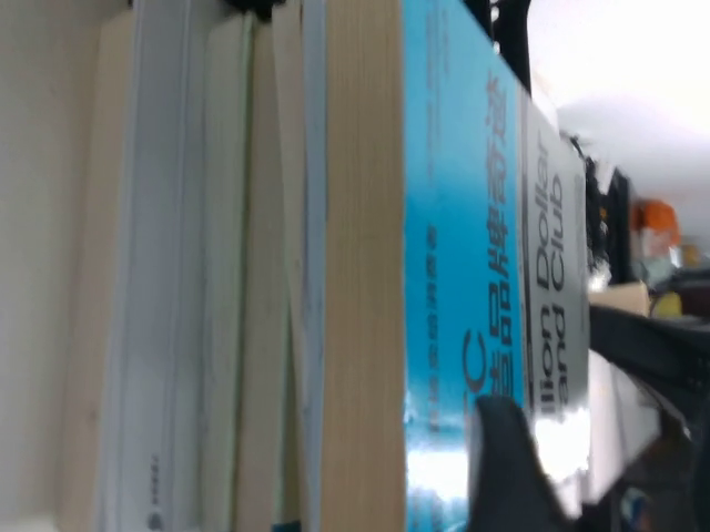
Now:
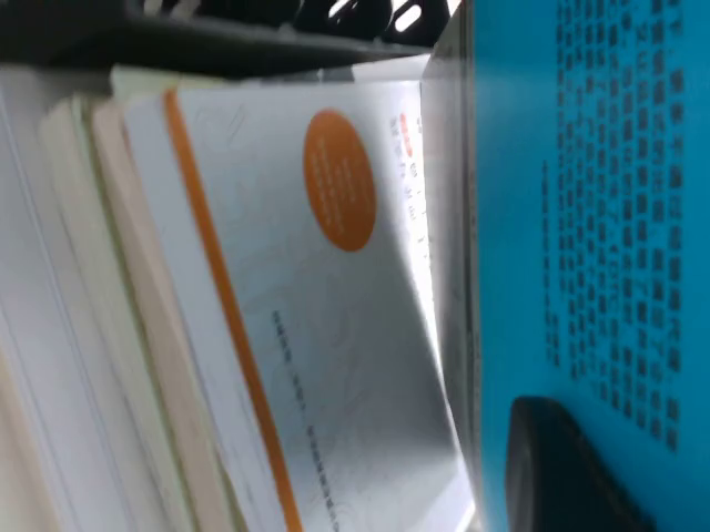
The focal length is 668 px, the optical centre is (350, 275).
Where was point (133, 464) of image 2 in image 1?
[195, 353]
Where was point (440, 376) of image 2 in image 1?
hidden
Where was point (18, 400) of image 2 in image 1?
[121, 239]
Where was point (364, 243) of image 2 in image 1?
hidden
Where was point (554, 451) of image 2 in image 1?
on the gripper
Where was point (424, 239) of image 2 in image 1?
hidden
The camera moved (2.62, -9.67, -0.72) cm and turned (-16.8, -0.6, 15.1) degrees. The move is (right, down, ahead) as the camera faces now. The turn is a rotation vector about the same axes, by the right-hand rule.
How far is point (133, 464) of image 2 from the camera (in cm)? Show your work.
In image 1: (195, 353)
Lens distortion: small
Without the rotation = (195, 353) rotated by (16.8, 0.6, -15.1) degrees = (202, 195)
Parallax in y = 195 - 464 = -269 px
Pixels from centre = 195 - 275 = -80 px
Depth = (focal length * move down - pixels from centre * move ahead) / parallax = (668 * (-9.67) - (-80) * (-0.72)) / (-269) = (-6459.56 - 57.6) / (-269) = -6517.16 / (-269) = 24.2 cm
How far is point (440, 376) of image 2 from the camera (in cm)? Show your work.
In image 1: hidden, so can't triangulate
Depth ~ 31.1 cm
